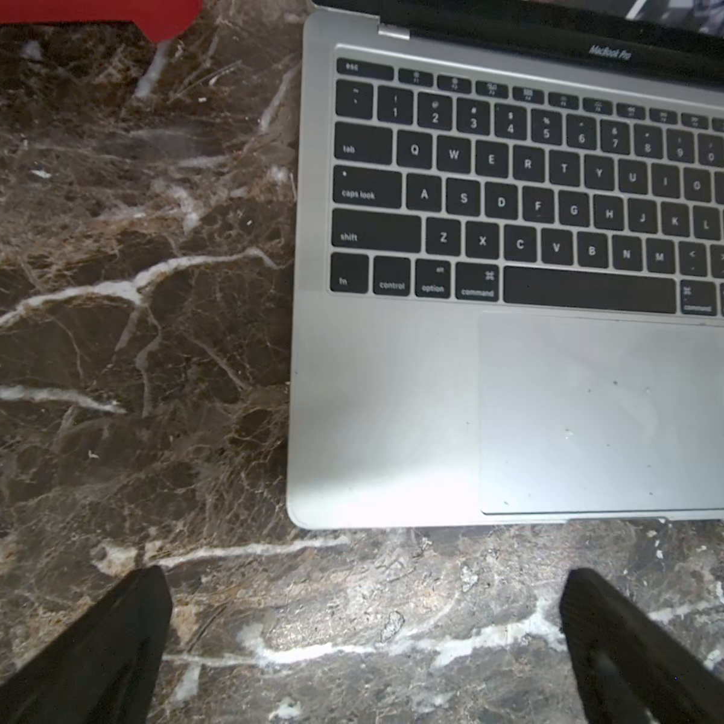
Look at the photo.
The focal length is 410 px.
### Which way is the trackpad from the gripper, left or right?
Right

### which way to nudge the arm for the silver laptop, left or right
Right

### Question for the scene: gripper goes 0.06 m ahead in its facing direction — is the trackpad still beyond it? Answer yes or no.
Yes

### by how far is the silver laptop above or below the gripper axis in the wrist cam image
Up: 0.023 m

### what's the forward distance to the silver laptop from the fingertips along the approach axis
0.121 m

